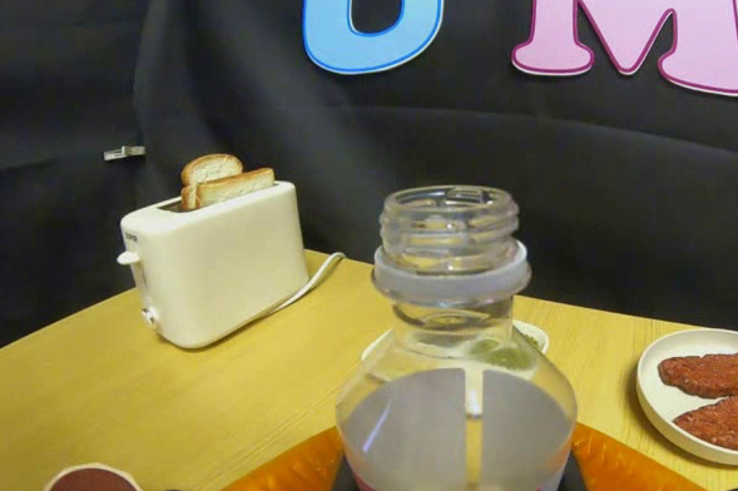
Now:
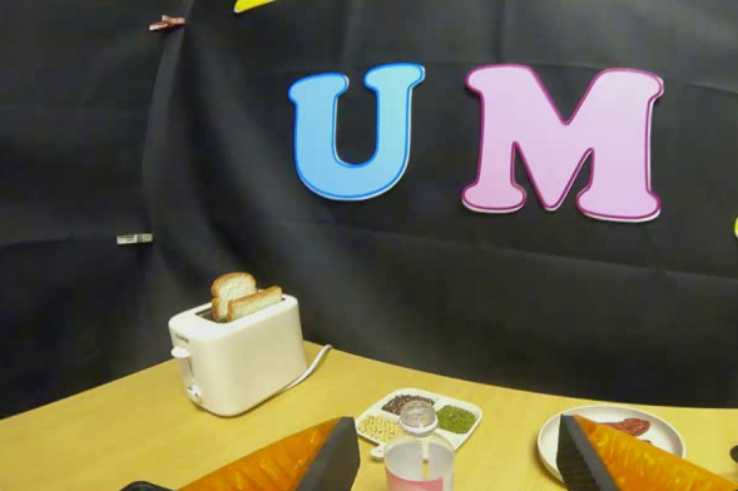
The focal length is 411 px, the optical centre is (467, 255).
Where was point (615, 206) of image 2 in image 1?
[706, 74]
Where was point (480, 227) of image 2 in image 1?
[536, 97]
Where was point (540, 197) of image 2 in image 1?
[612, 58]
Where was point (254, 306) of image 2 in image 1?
[234, 191]
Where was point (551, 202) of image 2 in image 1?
[627, 65]
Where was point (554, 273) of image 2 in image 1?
[634, 157]
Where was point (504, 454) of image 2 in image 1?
[582, 401]
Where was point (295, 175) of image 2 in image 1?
[303, 55]
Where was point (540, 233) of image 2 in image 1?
[613, 105]
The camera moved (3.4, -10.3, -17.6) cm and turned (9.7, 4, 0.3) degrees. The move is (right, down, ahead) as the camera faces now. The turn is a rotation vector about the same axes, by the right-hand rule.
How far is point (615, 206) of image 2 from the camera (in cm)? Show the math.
Same point in image 1: (706, 74)
Lens distortion: too large to triangulate
Estimated depth ≈ 67.9 cm
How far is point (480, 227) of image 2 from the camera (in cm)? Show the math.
Same point in image 1: (536, 97)
Lens distortion: too large to triangulate
Estimated depth ≈ 75.0 cm
